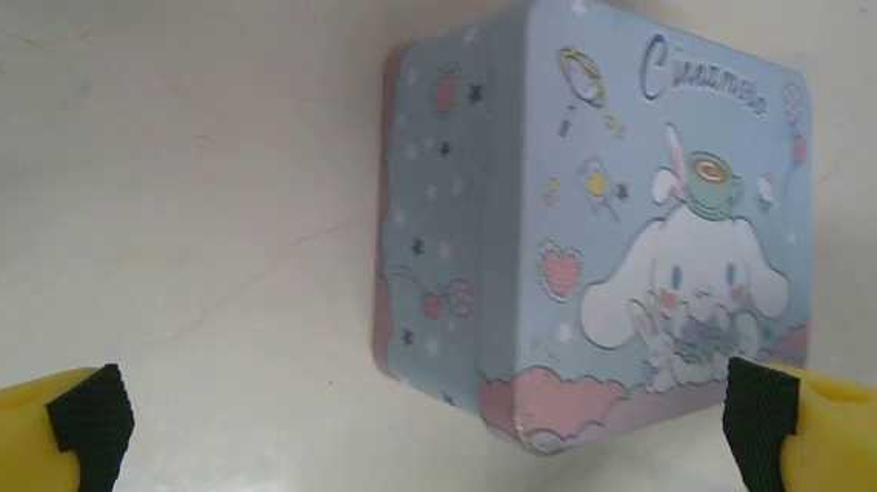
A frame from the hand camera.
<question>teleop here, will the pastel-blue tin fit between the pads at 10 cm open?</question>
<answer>No</answer>
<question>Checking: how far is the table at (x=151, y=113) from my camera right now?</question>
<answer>It's roughly 18 cm from the lens.</answer>
